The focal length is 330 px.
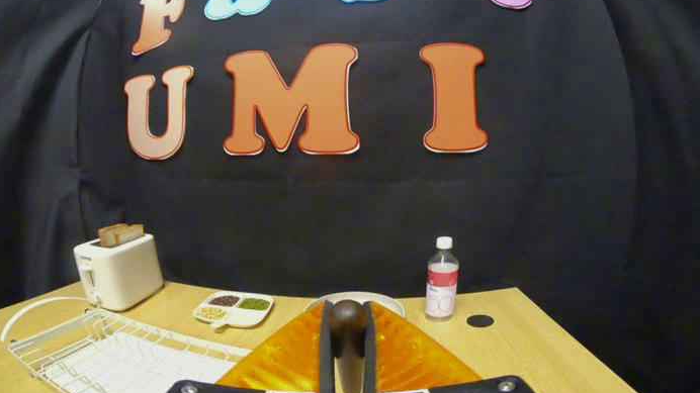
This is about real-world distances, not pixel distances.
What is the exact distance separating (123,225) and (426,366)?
751 millimetres

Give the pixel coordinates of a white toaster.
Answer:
(118, 270)

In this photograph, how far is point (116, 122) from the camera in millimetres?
817

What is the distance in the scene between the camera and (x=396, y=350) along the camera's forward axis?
0.343 ft

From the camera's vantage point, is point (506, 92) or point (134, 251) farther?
point (506, 92)

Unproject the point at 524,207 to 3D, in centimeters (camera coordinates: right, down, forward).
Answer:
(40.5, 3.7, 69.6)

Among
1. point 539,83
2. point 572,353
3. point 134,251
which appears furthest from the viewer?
point 539,83

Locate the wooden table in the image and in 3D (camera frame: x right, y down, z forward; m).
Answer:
(548, 367), at (0.285, 0.293, 0.352)

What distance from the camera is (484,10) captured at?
65.7 centimetres

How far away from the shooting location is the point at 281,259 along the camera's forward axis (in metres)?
0.778

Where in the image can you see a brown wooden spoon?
(347, 372)

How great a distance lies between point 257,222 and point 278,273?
0.152 meters

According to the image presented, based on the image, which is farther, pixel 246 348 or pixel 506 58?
pixel 506 58

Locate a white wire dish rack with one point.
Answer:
(112, 362)

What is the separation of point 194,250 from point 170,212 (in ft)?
0.445

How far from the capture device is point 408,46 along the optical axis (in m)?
0.692

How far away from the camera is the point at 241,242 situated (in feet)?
2.590

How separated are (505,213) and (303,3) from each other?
2.568 ft

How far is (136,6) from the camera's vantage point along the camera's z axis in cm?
78.3

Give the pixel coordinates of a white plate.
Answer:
[386, 300]

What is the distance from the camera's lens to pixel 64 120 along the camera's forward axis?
77.6cm

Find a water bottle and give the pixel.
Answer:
(441, 280)

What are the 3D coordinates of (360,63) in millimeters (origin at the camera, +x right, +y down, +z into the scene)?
(26, -353, 709)
